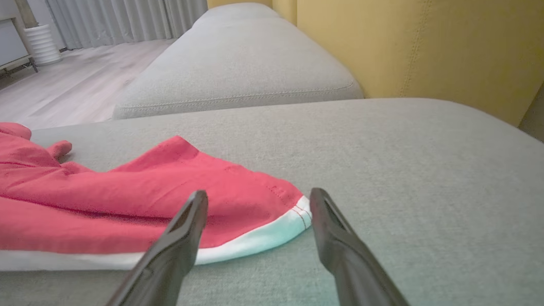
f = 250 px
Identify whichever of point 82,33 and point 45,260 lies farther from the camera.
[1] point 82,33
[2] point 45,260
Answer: 1
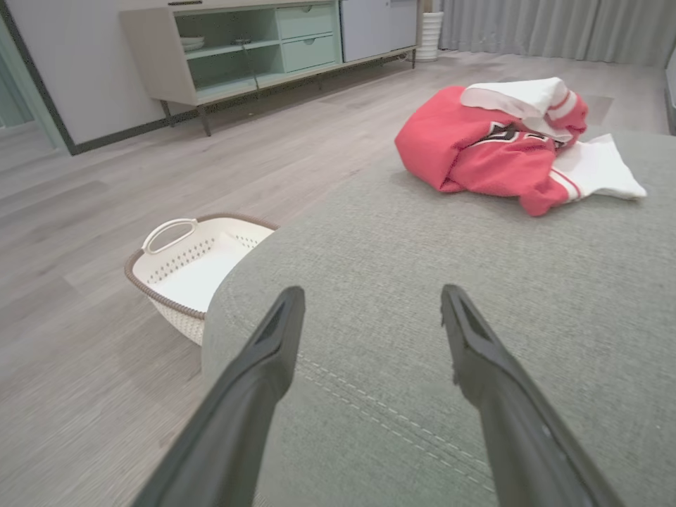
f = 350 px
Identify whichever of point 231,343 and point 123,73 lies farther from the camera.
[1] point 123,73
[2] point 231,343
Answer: 1
